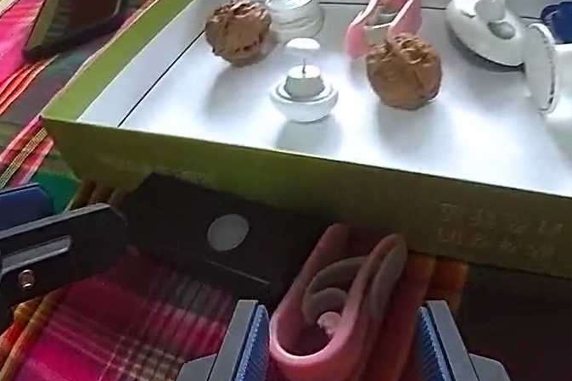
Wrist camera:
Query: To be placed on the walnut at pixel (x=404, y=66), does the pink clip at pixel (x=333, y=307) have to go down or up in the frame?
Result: up
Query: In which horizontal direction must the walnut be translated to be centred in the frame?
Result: left
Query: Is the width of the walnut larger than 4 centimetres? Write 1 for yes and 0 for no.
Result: 0
